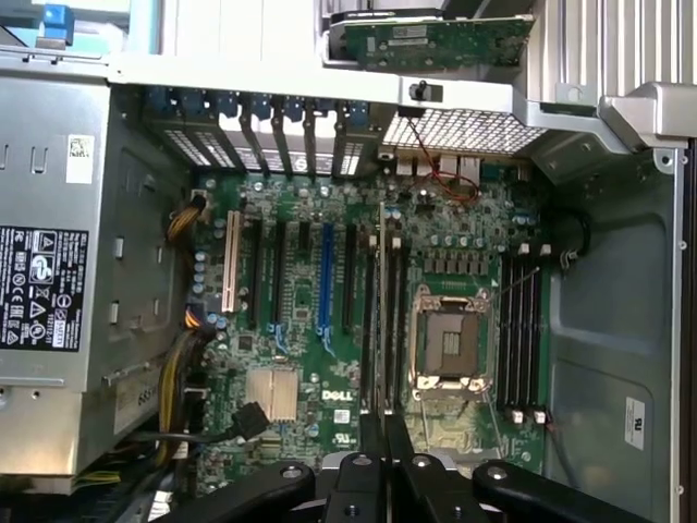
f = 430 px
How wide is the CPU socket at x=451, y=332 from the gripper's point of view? 0.077 meters
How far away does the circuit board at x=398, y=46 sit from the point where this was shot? 0.355 meters
